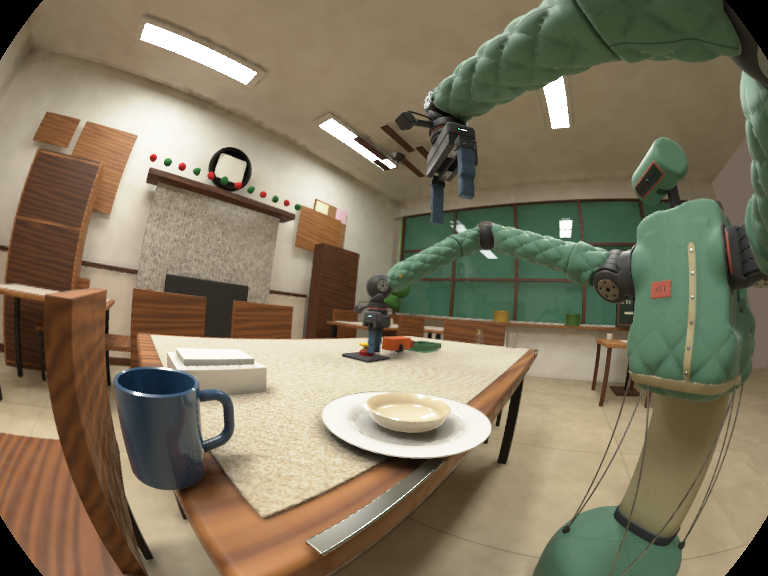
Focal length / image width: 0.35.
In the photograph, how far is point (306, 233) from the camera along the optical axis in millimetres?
3909

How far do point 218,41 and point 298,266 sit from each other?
10.661 ft

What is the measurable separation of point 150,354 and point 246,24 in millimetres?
2899

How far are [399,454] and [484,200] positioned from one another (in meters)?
5.12

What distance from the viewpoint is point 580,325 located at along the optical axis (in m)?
3.42

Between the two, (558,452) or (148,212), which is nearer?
(558,452)

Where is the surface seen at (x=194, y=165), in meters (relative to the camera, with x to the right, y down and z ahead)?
(-2.322, -1.501, 2.486)

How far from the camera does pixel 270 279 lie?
3.26m

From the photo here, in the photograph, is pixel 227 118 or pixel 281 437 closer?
pixel 281 437

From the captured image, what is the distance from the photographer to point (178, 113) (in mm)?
2149

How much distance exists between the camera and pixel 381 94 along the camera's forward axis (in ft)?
8.50

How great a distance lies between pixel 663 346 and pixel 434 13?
2.68 metres

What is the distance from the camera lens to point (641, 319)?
0.44m

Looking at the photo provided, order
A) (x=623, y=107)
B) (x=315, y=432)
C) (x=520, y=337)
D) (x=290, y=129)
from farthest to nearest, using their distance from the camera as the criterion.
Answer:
(x=520, y=337) → (x=290, y=129) → (x=623, y=107) → (x=315, y=432)

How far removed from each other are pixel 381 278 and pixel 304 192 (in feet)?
11.83

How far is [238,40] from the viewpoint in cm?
158.6

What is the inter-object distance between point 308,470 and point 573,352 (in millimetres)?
4518

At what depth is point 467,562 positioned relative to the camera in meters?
0.57

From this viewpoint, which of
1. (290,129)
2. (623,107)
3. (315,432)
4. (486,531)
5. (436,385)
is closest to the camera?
(315,432)

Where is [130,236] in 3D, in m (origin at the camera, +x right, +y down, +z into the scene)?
(-2.740, -0.557, 1.953)

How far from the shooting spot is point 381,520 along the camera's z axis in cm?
16.4

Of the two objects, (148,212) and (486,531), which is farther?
(148,212)

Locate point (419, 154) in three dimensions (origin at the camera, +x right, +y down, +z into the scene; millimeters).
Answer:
(560, -2106, 3866)
